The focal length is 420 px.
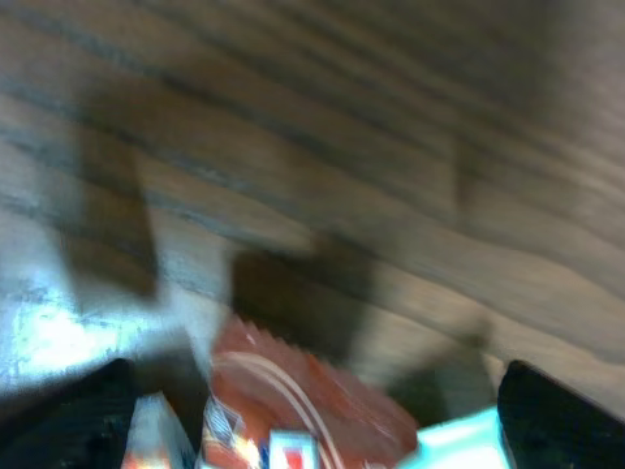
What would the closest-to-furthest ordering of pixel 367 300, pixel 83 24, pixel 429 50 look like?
pixel 83 24 → pixel 429 50 → pixel 367 300

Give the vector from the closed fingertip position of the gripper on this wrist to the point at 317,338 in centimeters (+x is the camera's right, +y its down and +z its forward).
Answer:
(0.2, -0.2, 3.4)

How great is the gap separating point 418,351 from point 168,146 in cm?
10.2

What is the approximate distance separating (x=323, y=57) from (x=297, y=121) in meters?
0.02

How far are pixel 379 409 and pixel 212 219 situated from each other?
0.202ft

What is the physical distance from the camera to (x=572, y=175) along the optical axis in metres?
0.14

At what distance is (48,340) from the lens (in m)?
0.11

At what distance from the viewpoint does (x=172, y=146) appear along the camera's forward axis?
100mm

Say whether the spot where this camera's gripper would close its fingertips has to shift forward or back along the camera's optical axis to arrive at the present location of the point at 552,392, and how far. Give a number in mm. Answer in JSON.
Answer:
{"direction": "back", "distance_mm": 18}

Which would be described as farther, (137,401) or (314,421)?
(137,401)

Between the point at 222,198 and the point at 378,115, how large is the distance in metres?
0.05

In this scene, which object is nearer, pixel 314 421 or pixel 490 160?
pixel 314 421

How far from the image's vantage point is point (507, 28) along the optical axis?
0.373ft

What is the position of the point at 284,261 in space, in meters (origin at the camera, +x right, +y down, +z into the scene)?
(-0.008, 0.007, 0.118)

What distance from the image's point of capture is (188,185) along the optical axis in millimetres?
104

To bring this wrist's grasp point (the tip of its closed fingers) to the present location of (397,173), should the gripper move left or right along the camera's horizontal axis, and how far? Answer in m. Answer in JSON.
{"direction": "right", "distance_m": 0.025}

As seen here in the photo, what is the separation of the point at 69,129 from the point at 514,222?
12.8 centimetres

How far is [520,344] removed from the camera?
0.15 metres

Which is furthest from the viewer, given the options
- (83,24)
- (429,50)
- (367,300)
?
(367,300)

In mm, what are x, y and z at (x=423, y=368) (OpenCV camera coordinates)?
(38, 46, 146)

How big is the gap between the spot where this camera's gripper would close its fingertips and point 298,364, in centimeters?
0.6

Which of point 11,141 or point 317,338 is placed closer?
point 11,141

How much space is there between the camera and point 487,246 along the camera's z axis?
0.447ft

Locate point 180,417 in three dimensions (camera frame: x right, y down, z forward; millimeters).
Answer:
(-39, 55, 126)

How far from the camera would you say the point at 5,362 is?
0.11m

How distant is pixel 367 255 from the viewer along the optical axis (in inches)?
4.92

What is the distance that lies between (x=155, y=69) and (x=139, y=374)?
80mm
